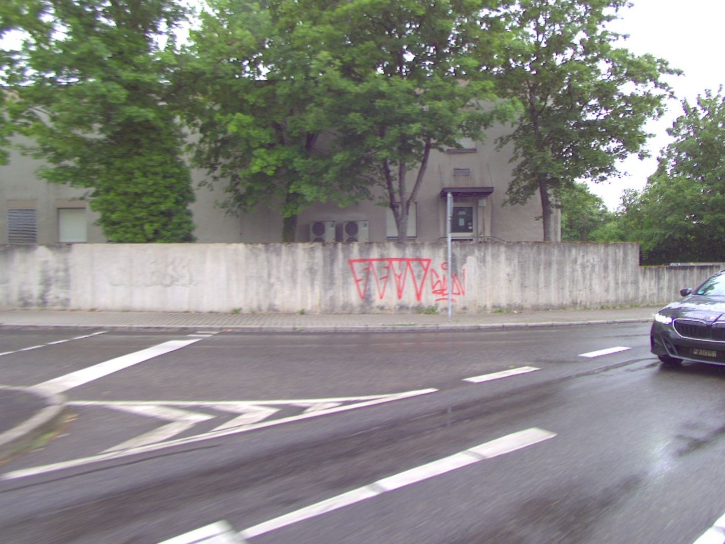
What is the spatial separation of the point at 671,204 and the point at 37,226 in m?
35.7

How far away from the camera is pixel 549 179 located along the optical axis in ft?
54.6

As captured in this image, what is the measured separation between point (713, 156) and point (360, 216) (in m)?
26.3

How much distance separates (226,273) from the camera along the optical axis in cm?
1395

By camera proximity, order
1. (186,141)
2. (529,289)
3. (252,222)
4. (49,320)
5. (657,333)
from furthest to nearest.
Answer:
(252,222) → (186,141) → (529,289) → (49,320) → (657,333)

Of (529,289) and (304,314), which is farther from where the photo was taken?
(529,289)

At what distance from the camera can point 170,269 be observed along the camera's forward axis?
45.7 ft

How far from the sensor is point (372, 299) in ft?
46.9

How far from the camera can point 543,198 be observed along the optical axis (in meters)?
18.7

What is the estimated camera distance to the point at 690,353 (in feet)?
23.3

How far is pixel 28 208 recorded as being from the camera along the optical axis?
23.2m

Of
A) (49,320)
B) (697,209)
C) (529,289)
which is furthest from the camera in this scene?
(697,209)

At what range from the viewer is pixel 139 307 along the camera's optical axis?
1394cm

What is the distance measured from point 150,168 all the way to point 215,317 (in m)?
4.75

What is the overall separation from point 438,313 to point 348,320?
3.12m

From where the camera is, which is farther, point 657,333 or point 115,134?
point 115,134

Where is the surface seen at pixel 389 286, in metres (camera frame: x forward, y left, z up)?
(14.36, -0.77, -0.39)

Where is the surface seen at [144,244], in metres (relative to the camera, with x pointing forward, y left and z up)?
(13.85, 5.81, 0.69)

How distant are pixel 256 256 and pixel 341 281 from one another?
2.38 m

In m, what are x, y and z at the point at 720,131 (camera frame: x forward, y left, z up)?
(37.17, -26.36, 9.95)

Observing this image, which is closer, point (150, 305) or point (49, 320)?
point (49, 320)

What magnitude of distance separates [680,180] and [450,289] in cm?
2946

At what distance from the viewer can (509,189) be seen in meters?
20.2
